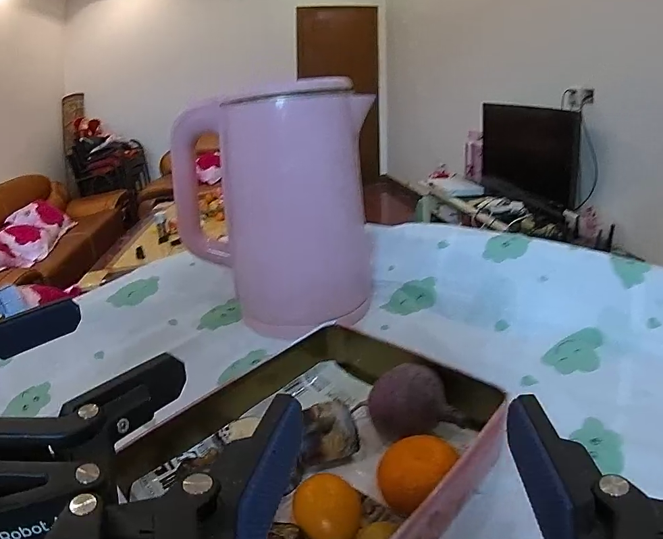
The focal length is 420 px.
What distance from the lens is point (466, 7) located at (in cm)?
229.2

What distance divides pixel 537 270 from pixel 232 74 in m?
4.203

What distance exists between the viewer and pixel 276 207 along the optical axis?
351 mm

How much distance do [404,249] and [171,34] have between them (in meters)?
4.335

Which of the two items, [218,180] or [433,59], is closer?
[433,59]

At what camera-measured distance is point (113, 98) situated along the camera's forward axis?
367.8 cm

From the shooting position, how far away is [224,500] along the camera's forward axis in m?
0.074

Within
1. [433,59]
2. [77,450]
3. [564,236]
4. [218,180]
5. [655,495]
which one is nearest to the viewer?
[77,450]

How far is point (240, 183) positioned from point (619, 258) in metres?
0.370

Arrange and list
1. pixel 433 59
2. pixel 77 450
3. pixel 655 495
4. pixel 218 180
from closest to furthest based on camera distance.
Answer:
pixel 77 450 < pixel 655 495 < pixel 433 59 < pixel 218 180

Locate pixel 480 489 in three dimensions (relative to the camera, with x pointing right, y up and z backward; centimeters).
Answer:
(8.3, -12.9, -20.7)

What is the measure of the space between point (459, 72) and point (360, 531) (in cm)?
292.7

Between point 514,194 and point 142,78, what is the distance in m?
3.768

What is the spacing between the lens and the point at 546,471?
0.074 meters

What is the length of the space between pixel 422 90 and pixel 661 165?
93.04 inches

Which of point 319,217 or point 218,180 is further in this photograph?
point 218,180

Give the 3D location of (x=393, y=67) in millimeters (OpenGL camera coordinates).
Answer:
(548, 2032, -3791)

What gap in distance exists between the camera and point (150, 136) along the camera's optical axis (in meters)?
3.889

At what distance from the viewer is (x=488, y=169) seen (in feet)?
7.017

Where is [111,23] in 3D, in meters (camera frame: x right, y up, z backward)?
(-2.453, 2.585, -3.394)

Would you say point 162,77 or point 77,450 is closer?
point 77,450

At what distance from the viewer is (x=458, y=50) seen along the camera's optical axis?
249.1 centimetres

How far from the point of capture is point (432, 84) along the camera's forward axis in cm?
297.5
